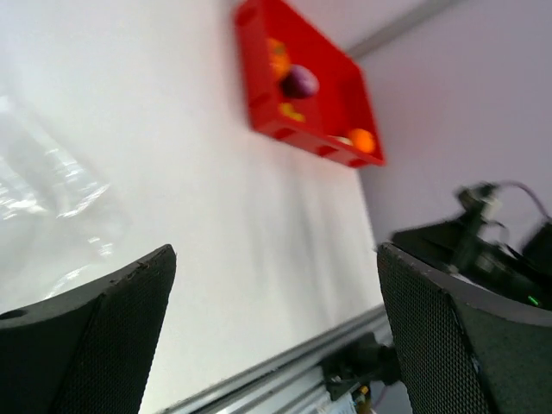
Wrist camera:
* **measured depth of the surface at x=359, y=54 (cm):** 96.3
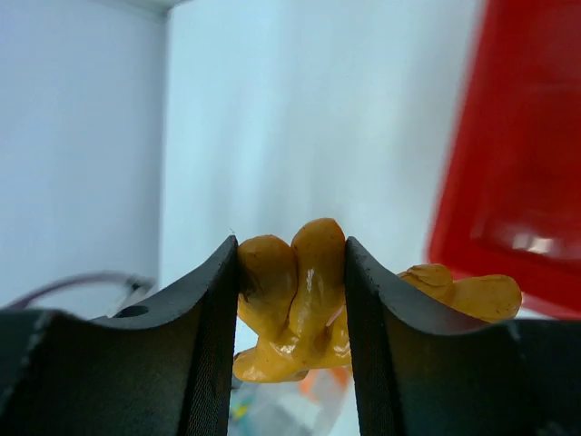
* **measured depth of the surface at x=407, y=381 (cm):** 6.2
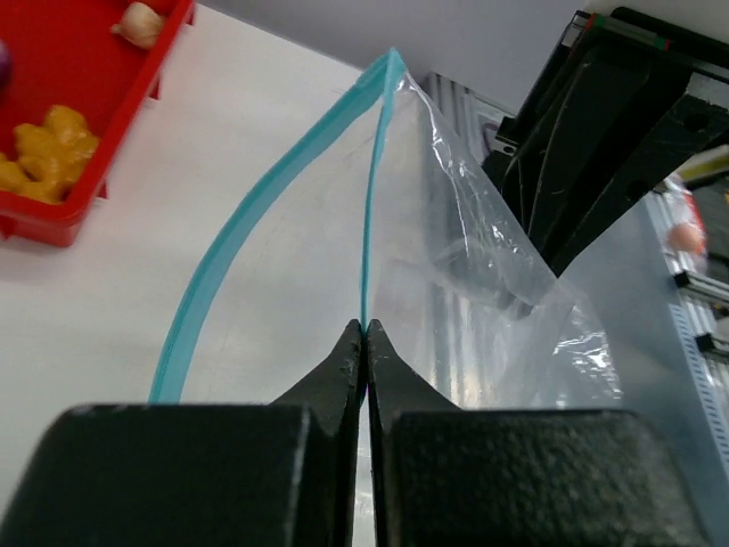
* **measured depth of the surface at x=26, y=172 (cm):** 38.8
